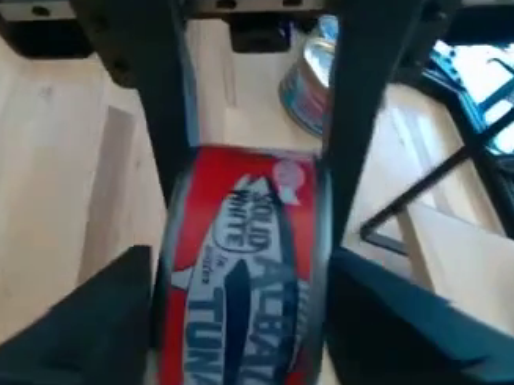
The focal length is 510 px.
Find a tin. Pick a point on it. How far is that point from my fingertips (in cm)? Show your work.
Where the fingertips would meet: pixel (243, 266), depth ≈ 10.9 cm
Tin: pixel (244, 255), depth ≈ 8.9 cm
Ahead = object depth - fingertip depth = 8.9 - 10.9 = -2.0 cm
Right of the fingertips ≈ -0.2 cm
Down from the fingertips ≈ -0.5 cm
Distance = √(ahead² + right² + down²) = √((-2.0)² + (-0.2)² + (-0.5)²) = 2.1 cm
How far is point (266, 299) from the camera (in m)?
0.09
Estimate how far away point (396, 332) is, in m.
0.07
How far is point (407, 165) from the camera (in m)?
0.48
